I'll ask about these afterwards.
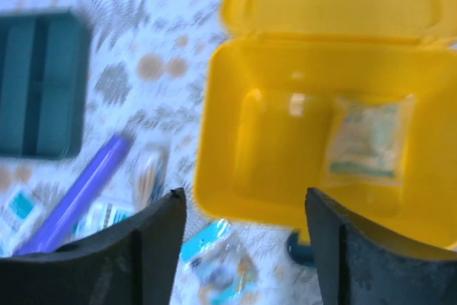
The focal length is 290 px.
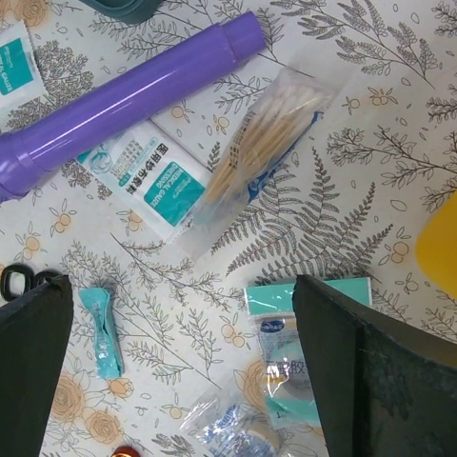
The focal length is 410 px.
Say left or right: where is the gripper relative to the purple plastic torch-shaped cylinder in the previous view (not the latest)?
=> right
